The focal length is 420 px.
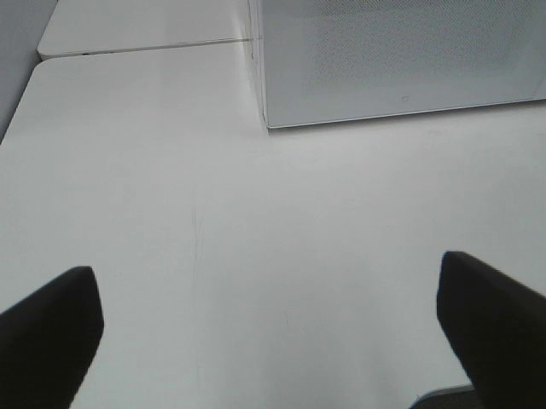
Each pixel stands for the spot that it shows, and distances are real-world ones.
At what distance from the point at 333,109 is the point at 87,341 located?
0.466m

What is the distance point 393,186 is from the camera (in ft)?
1.609

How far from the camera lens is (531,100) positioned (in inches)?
23.02

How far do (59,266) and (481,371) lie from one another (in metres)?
0.430

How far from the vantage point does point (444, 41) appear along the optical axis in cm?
48.5

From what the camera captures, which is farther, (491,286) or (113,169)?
(113,169)

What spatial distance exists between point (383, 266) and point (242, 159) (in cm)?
21.8

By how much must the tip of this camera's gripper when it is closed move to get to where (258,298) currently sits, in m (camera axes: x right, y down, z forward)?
(-0.012, 0.076, 0.281)

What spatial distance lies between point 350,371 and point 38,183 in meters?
0.419

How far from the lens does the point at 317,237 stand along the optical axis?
44.7cm

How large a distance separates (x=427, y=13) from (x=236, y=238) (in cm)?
31.8

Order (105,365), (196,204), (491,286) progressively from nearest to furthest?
(491,286) < (105,365) < (196,204)

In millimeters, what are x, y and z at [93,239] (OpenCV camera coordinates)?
(-192, 57, 458)

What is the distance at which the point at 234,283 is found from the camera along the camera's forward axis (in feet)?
1.358

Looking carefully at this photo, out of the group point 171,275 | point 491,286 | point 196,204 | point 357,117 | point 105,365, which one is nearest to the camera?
point 491,286

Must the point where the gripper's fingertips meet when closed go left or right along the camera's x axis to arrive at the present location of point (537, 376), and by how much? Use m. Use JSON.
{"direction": "right", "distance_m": 0.052}

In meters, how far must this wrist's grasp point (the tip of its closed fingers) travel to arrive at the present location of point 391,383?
0.277

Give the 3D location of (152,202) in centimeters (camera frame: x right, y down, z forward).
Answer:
(-13.9, 1.9, 49.1)

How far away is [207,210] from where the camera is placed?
47.9 centimetres

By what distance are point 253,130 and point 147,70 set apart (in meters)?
0.240

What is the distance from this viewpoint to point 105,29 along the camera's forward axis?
0.787 metres

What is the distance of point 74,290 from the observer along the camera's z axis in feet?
0.347

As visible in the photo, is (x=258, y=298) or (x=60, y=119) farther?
(x=60, y=119)

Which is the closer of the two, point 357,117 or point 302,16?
point 302,16

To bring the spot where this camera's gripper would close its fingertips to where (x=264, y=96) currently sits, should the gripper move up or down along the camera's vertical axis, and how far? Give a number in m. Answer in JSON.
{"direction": "up", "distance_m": 0.142}

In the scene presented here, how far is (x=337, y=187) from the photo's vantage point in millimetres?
494

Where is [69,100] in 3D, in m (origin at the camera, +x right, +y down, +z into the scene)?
(-0.302, -0.128, 0.636)
